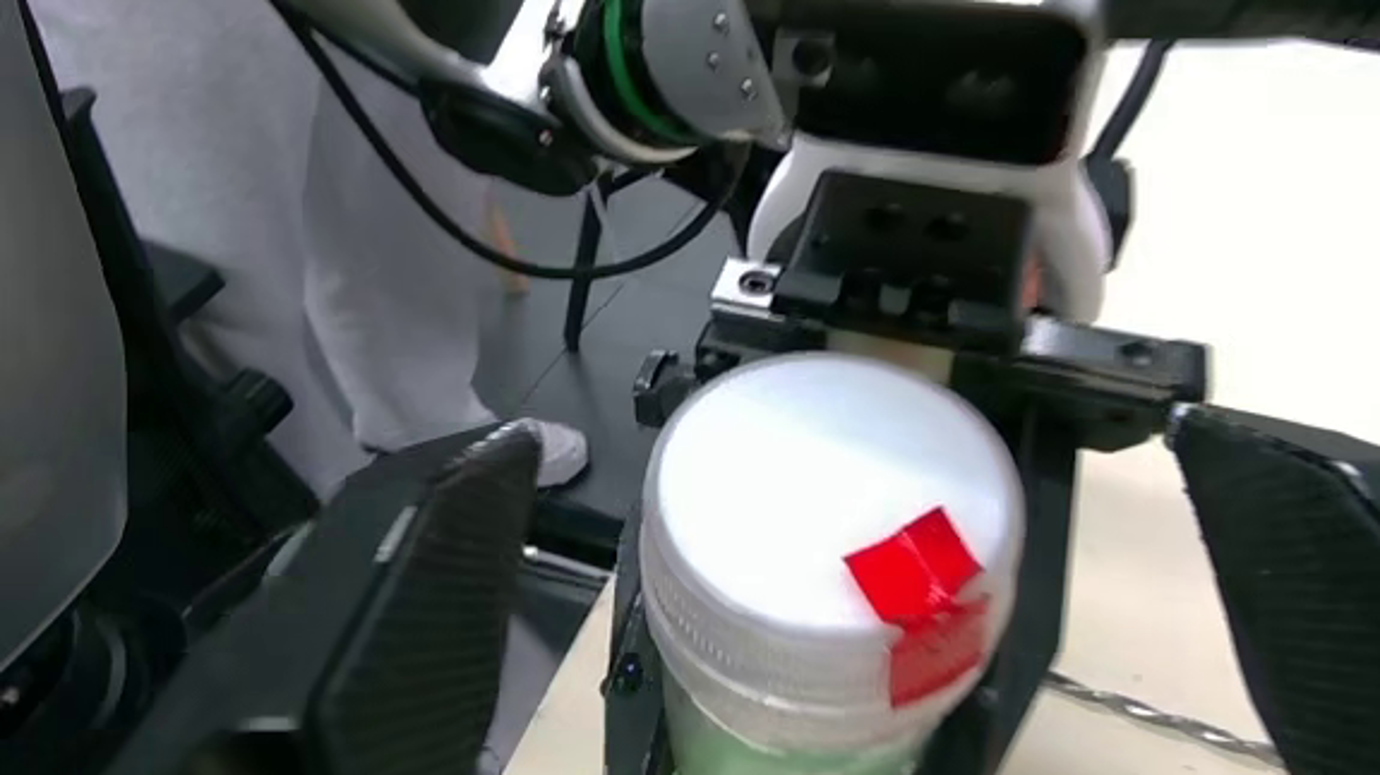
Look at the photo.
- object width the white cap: 38 mm.
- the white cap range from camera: 99 mm.
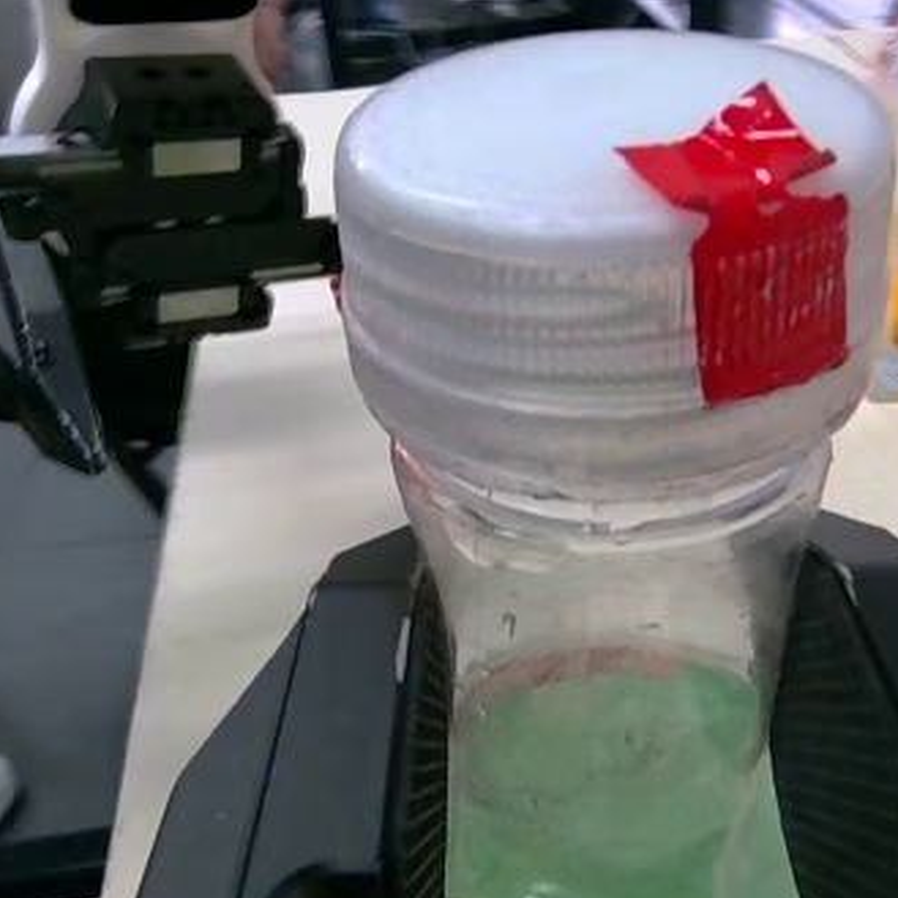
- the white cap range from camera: 61 mm.
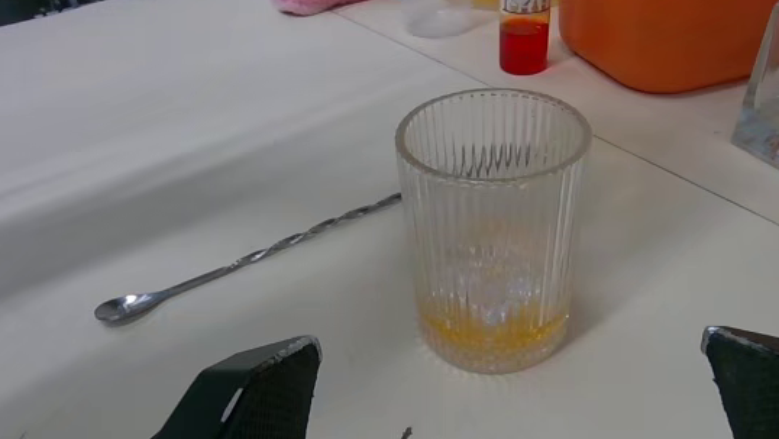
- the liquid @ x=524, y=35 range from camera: 422 mm.
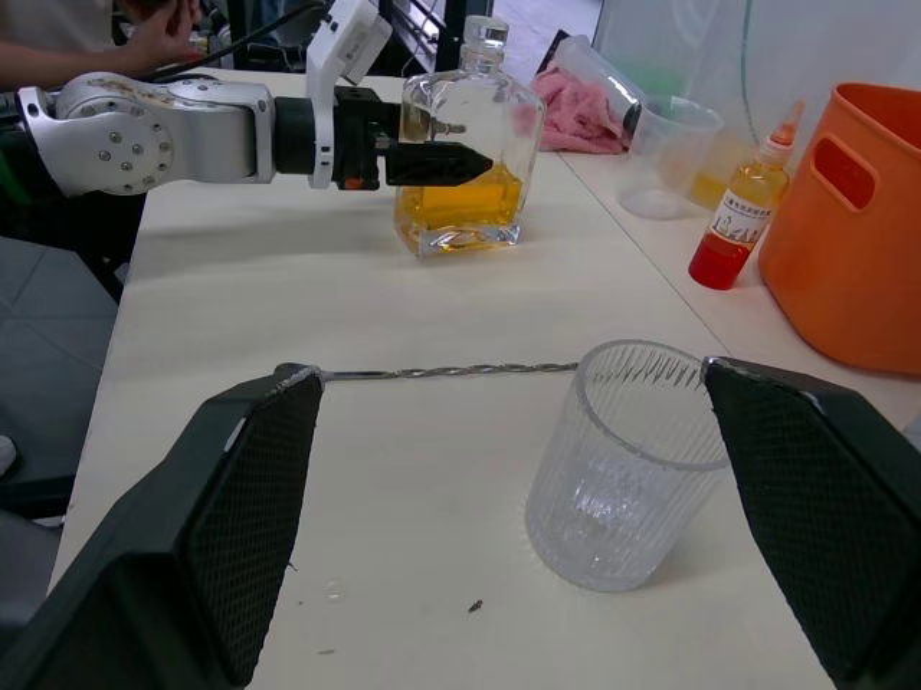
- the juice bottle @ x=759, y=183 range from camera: 404 mm.
